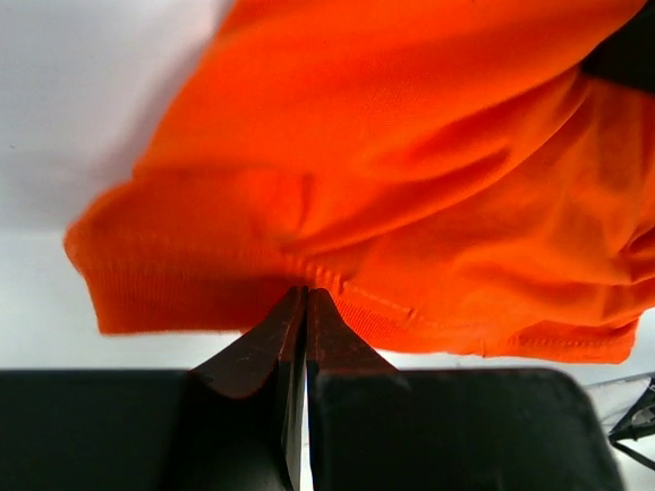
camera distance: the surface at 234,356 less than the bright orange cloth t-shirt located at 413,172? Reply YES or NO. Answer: YES
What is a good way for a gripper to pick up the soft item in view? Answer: Pinch a fold or edge gently
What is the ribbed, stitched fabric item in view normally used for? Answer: It is normally worn as clothing.
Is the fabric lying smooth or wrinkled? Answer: Wrinkled
